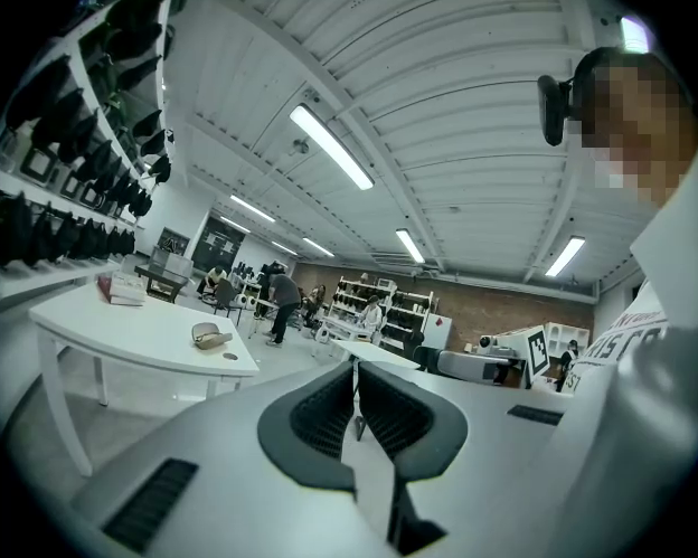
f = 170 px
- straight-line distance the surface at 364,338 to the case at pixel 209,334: 9.0ft
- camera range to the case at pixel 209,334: 1.8ft
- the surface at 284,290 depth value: 8.9ft
